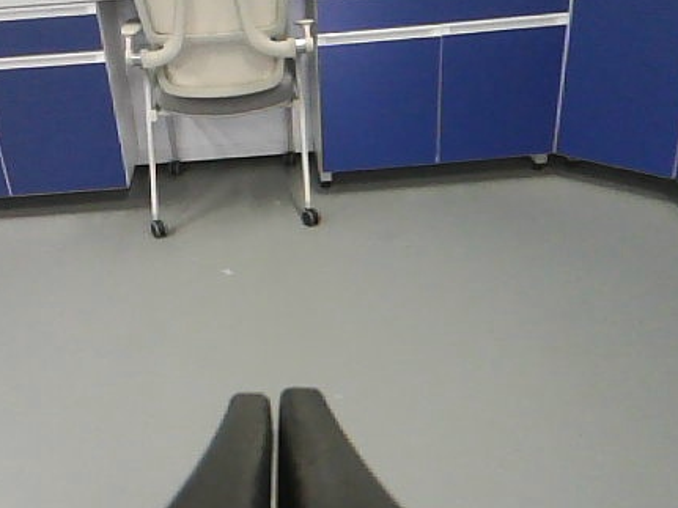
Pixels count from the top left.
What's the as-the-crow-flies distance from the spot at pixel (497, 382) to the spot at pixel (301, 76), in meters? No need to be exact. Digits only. 1.15
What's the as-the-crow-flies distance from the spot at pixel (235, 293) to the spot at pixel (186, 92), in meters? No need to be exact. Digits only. 0.62
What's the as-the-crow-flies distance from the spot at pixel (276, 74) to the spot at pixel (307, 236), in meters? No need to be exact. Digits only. 0.49
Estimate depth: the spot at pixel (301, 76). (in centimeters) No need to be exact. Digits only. 237
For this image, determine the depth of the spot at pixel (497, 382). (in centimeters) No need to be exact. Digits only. 171
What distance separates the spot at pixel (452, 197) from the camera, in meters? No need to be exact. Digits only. 2.53
